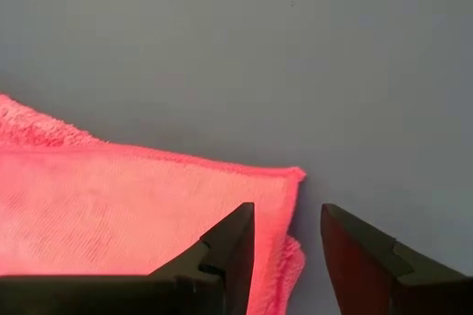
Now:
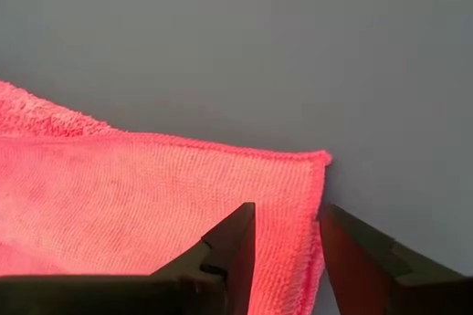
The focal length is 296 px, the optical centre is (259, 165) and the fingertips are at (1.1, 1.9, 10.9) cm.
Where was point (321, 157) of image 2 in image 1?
[295, 173]
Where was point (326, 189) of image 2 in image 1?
[298, 205]
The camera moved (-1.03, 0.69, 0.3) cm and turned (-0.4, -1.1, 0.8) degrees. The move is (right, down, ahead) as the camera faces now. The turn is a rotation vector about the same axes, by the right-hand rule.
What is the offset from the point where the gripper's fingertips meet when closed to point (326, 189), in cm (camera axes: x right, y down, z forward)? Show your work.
Same point in image 1: (298, 205)
Lens distortion: small
Corrected for the turn = (298, 205) rotated by (0.4, 1.1, -0.8) degrees = (304, 202)
Shift in x = 304 - 326 = -22 px
Pixels from centre = 304 - 259 = 45 px
Depth = (focal length × move right - pixels from centre × move ahead) / shift = (296 × (-1.03) - 45 × 0.3) / (-22) = (-304.88 - 13.5) / (-22) = -318.38 / (-22) = 14.5 cm
Right of the camera = (x - centre x) × depth / focal length = (326 - 259) × 14.5 / 296 = 3.3 cm
Down from the camera = (y - centre y) × depth / focal length = (189 - 165) × 14.5 / 296 = 1.2 cm
From the fingertips = (right, down, depth) - fingertips = (3.3, 1.2, 14.5) - (1.1, 1.9, 10.9) = (2.2, -0.7, 3.6) cm
Is that point where the fingertips would close? no
